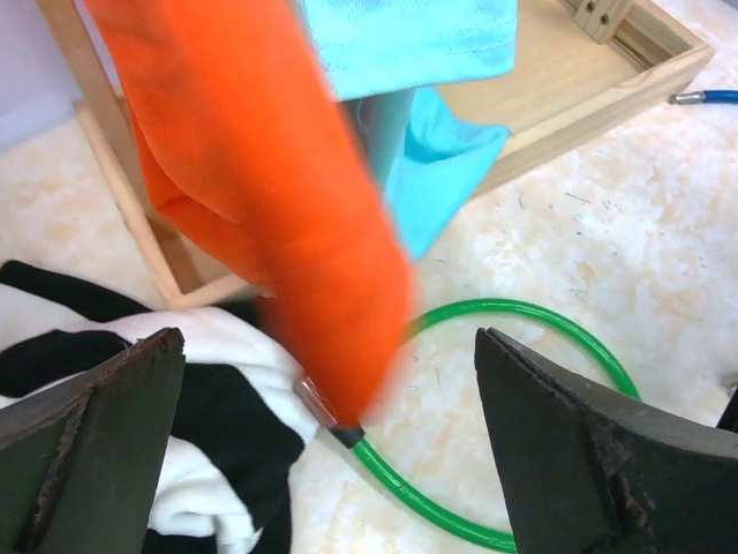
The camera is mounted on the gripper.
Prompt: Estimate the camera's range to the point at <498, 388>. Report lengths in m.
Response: I'd say 0.132 m.

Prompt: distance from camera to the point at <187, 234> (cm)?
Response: Depth: 23.8 cm.

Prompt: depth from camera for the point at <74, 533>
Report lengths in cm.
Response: 8.1 cm.

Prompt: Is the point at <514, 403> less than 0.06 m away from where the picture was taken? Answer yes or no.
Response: No

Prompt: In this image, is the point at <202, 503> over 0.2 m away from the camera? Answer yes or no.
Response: Yes

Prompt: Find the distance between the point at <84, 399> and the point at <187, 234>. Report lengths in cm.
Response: Close to 16.2 cm.

